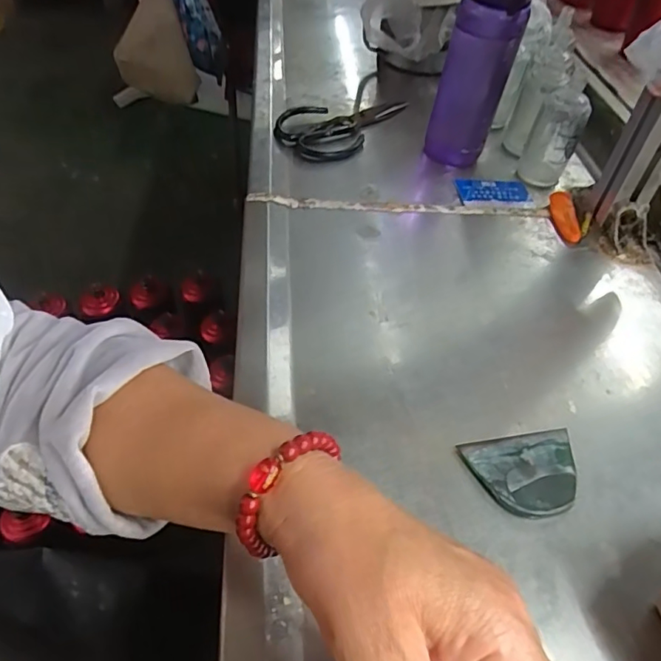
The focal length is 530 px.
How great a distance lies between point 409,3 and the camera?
2.276 ft

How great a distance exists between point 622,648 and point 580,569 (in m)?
0.04

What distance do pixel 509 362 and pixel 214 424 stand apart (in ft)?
2.07

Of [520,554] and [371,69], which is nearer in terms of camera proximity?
[520,554]

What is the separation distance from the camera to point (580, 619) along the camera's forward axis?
1.017 ft

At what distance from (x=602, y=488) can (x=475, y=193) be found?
14.34 inches

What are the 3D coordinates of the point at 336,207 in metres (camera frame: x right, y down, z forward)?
(0.006, -0.133, 0.572)

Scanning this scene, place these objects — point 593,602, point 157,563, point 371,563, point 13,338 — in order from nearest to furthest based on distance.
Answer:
1. point 371,563
2. point 13,338
3. point 593,602
4. point 157,563

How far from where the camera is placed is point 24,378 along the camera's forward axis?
0.25 m

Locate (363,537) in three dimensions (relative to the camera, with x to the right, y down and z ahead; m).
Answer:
(0.011, 0.070, 0.179)

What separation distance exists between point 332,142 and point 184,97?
2.842 ft

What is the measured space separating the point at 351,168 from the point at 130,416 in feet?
1.54

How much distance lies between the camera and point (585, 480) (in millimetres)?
370

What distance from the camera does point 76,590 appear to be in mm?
393

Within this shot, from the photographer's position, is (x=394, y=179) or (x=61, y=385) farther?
(x=394, y=179)

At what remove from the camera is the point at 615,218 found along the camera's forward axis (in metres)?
0.56

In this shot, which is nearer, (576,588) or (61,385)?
(61,385)

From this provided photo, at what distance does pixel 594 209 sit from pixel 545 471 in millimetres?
334

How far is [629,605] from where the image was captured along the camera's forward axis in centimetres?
31.9

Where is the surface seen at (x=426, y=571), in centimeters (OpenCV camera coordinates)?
(3.1, 7.8, 17.2)

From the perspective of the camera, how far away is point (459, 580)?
0.565 ft

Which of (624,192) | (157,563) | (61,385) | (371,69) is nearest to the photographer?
(61,385)

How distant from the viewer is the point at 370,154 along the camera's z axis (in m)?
0.65
